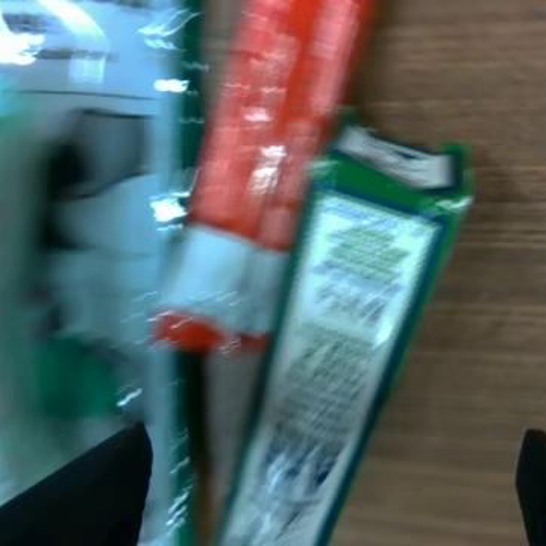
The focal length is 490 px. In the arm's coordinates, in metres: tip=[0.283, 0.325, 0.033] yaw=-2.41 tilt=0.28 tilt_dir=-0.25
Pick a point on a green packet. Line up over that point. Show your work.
Green packet: pixel (390, 191)
Going straight down, the gripper lands at: (338, 433)
Error right in the picture ≈ 0.009 m
Error up in the picture ≈ 0.049 m
Picture right, in the arm's axes = (cos(yaw), sin(yaw)) = (cos(-2.41), sin(-2.41)) = (-0.744, -0.668)
Picture up, in the arm's axes = (-sin(yaw), cos(yaw)) = (0.668, -0.744)
Move = error right * picture right + error up * picture up = 0.009 * (-0.744, -0.668) + 0.049 * (0.668, -0.744) = (0.026, -0.042) m
New position = tip + move = (0.283, 0.325) + (0.026, -0.042) = (0.309, 0.283) m
Distance to move = sqrt(0.026^2 + (-0.042)^2) = 0.049 m
Lined up to begin with (within 0.02 m)? 0.049 >= 0.02, so no
